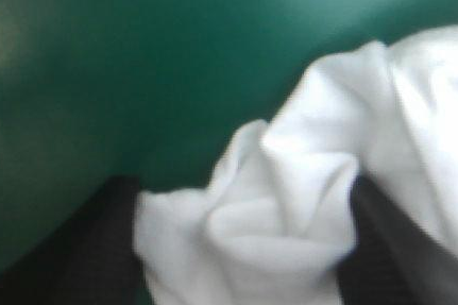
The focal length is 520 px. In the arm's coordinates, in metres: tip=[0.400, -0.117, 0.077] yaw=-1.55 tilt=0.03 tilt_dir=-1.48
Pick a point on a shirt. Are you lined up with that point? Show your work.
Shirt: at (268, 217)
Where the gripper would land: (243, 212)
Offset right in the picture: about 0.005 m
Offset up in the picture: about 0.001 m
Picture right, in the arm's axes = (cos(yaw), sin(yaw)) = (cos(-1.55), sin(-1.55)) = (0.021, -1.000)
Picture up, in the arm's axes = (-sin(yaw), cos(yaw)) = (1.000, 0.021)
Move = offset right * picture right + offset up * picture up = 0.005 * (0.021, -1.000) + 0.001 * (1.000, 0.021) = (0.001, -0.005) m
Goal = tip + move = (0.400, -0.117) + (0.001, -0.005) = (0.401, -0.122) m
Distance to move = sqrt(0.001^2 + (-0.005)^2) = 0.005 m
Lined up (within 0.02 m)? 0.005 < 0.02, so yes
